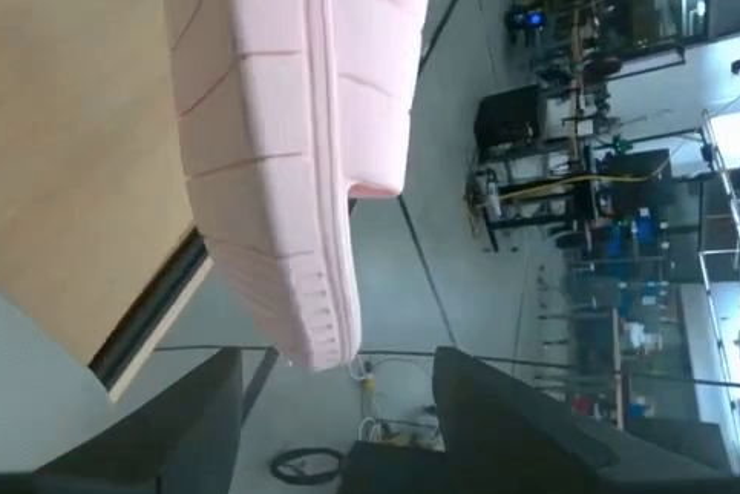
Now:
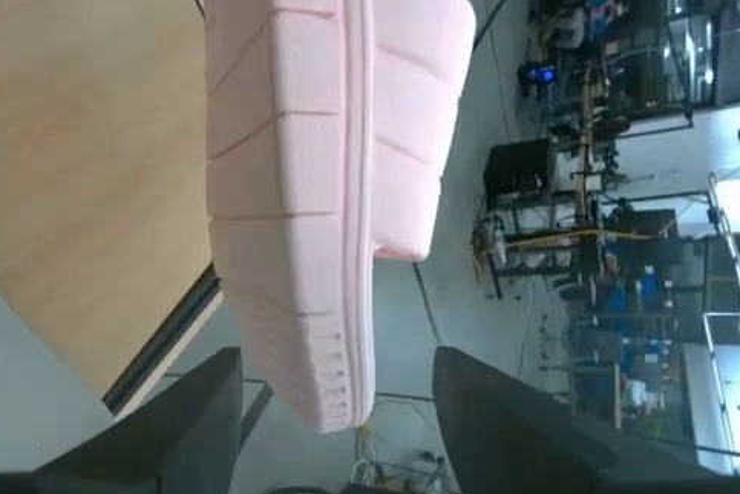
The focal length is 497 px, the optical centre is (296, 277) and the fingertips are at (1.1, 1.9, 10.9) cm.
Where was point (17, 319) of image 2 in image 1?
out of view
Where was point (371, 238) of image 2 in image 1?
[344, 175]
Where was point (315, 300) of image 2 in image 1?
[294, 240]
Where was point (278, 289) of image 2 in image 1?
[257, 234]
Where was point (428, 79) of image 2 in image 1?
[387, 7]
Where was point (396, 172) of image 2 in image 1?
[362, 107]
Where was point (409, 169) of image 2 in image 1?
[376, 102]
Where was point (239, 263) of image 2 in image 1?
[220, 215]
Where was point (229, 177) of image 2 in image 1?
[201, 130]
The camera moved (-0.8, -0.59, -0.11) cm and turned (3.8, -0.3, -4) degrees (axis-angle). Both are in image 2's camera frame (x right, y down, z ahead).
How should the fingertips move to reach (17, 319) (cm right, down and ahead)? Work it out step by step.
Match in image 1: out of view, so can't triangulate
Depth ≈ 15.5 cm
Right of the camera = (x − centre x) × depth ÷ focal length = (17 − 296) × 15.5 ÷ 497 = -8.7 cm
Down from the camera = (y − centre y) × depth ÷ focal length = (319 − 277) × 15.5 ÷ 497 = 1.3 cm
Offset = (right, down, depth) − fingertips = (-8.7, 1.3, 15.5) − (1.1, 1.9, 10.9) = (-9.8, -0.6, 4.6) cm
Would closing now pinch that exact spot? no
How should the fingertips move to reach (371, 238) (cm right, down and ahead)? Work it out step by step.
Match in image 1: (344, 175)
Lens distortion: small
With the camera's turn undone = (344, 175) rotated by (-3.8, 0.3, 4) degrees = (352, 212)
Parallax in y = 212 − 238 = -26 px
Pixels from centre = 212 − 277 = -65 px
Depth = (focal length × move down − pixels from centre × move ahead) ÷ parallax = (497 × (-0.59) − (-65) × (-0.11)) ÷ (-26) = (-293.23 − 7.15) ÷ (-26) = -300.38 ÷ (-26) = 11.6 cm
Right of the camera = (x − centre x) × depth ÷ focal length = (371 − 296) × 11.6 ÷ 497 = 1.8 cm
Down from the camera = (y − centre y) × depth ÷ focal length = (238 − 277) × 11.6 ÷ 497 = -0.9 cm
Offset = (right, down, depth) − fingertips = (1.8, -0.9, 11.6) − (1.1, 1.9, 10.9) = (0.7, -2.8, 0.7) cm
Would closing now pinch that exact spot? no
